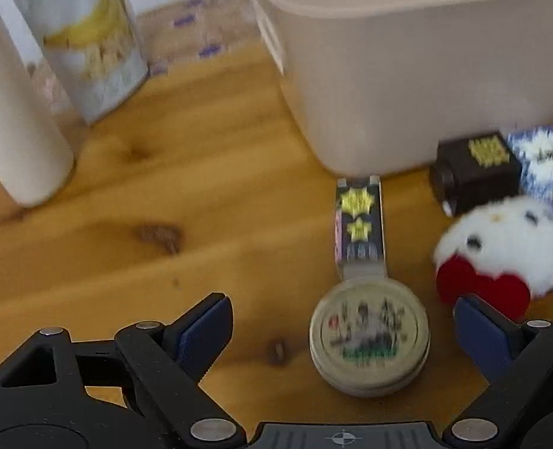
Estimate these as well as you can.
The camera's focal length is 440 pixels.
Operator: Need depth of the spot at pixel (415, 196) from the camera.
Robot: 0.250 metres
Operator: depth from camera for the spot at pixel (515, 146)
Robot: 0.231 metres
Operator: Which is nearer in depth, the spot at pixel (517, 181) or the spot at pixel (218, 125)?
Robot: the spot at pixel (517, 181)
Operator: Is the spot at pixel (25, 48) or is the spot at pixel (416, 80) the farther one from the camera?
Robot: the spot at pixel (25, 48)
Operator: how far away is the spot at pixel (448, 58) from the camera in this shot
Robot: 0.187 metres
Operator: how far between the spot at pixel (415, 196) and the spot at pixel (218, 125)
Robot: 0.160 metres
